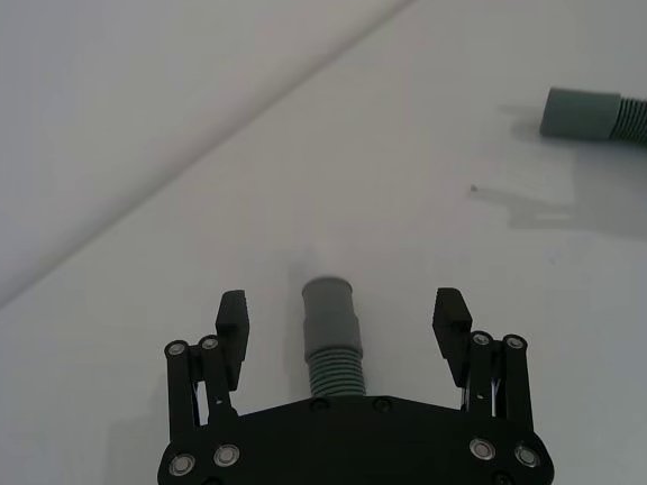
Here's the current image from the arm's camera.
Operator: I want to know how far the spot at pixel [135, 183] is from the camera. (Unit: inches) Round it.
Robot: Approximately 12 in.
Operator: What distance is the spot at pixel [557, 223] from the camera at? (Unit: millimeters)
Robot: Approximately 251 mm.
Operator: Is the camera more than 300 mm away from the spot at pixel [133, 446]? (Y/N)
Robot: N.
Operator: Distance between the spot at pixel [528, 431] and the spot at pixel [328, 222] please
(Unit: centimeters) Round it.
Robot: Approximately 17 cm.
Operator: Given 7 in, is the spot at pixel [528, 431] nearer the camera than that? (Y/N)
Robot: Y.
